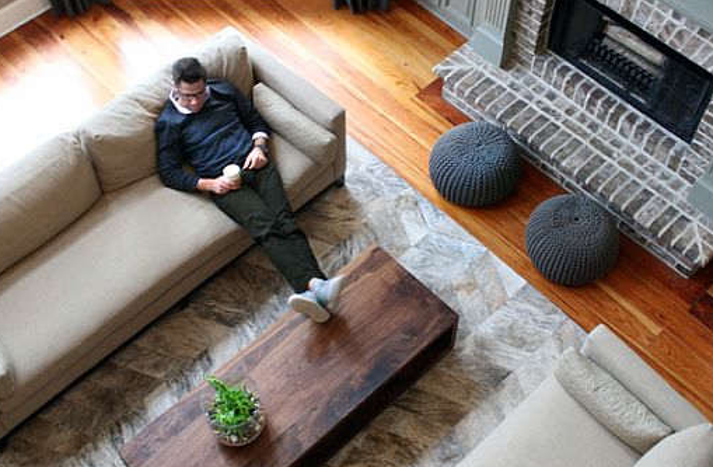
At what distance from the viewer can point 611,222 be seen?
13.5ft

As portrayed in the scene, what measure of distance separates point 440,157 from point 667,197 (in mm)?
1099

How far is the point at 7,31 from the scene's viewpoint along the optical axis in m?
5.12

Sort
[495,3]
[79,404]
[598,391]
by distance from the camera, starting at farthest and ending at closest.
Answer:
1. [495,3]
2. [79,404]
3. [598,391]

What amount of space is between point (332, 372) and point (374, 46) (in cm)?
226

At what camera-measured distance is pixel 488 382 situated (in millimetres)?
3893

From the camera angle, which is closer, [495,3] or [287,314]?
[287,314]

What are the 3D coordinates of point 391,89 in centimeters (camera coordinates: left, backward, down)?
(-19, -491, -80)

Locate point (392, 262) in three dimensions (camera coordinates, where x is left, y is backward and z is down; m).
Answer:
(-0.16, -3.84, 0.13)

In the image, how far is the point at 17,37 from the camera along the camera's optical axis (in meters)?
5.11

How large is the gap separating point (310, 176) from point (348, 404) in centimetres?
119

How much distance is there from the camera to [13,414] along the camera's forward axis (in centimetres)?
362

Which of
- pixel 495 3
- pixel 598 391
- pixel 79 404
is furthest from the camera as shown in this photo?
pixel 495 3

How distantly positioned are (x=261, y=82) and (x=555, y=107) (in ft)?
4.97

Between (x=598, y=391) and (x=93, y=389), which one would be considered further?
(x=93, y=389)

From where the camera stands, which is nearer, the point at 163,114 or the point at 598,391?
the point at 598,391

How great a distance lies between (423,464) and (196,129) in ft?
5.79

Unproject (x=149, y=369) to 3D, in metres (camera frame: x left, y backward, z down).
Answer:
(0.91, -3.94, 0.60)

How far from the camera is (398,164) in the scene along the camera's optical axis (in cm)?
461

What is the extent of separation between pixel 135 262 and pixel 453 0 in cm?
241

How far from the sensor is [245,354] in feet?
11.8

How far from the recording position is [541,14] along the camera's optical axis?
442cm

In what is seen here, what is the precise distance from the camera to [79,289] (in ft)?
12.3
